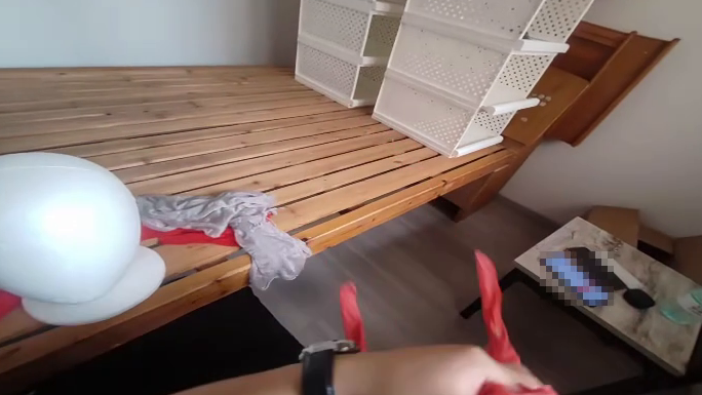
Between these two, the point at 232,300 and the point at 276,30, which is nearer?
the point at 232,300

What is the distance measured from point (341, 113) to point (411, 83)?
0.983 ft

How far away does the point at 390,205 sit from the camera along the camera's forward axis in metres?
0.817

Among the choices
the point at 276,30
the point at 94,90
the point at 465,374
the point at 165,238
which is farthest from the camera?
the point at 276,30

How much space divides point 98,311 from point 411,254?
101.5 centimetres

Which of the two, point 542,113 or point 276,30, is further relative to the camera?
point 276,30

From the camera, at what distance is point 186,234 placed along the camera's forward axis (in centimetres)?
63.6

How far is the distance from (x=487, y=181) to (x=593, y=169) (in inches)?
25.87

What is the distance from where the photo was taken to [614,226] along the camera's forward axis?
1.087 m

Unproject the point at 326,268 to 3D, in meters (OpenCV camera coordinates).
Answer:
(-0.080, 0.326, 1.160)

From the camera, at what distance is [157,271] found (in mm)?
569

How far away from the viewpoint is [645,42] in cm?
87.4

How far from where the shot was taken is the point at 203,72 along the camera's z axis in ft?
4.434

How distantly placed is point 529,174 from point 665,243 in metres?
0.611

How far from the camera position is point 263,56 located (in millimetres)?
1562

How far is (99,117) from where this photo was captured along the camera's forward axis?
37.24 inches

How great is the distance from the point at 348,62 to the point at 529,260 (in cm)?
105.0

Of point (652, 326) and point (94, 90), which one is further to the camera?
point (94, 90)

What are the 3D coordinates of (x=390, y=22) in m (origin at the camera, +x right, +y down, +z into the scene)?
(0.167, -0.961, 1.240)

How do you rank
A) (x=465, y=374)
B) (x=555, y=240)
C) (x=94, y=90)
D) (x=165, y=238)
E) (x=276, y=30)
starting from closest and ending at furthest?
(x=465, y=374), (x=165, y=238), (x=555, y=240), (x=94, y=90), (x=276, y=30)

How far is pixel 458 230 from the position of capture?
4.732ft

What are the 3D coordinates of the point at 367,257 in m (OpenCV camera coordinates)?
(0.071, 0.304, 1.259)

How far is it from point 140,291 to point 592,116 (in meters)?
1.434
